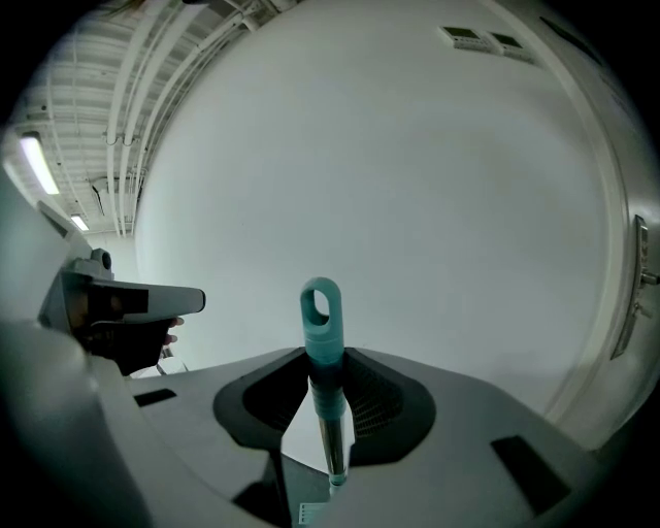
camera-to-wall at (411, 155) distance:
7 in.
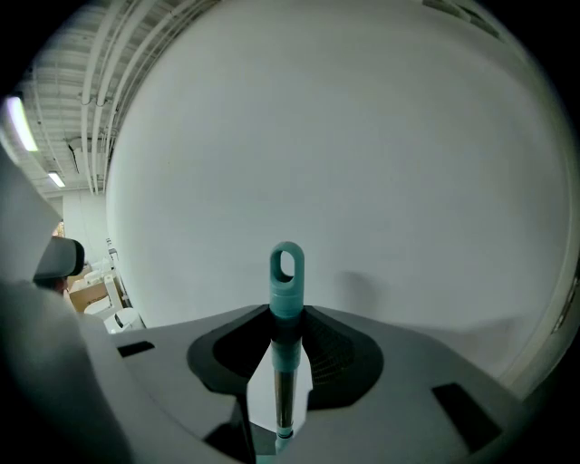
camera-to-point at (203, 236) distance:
6 in.
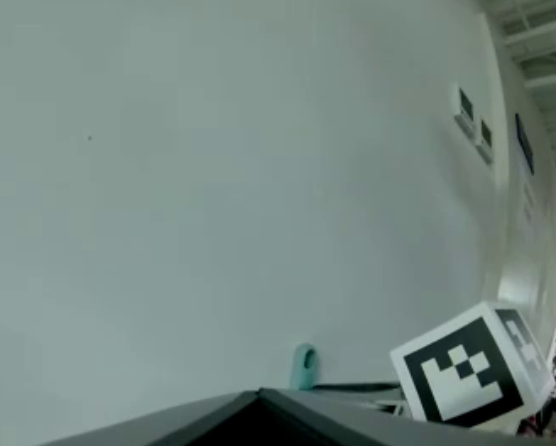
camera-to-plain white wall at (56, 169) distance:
6 in.
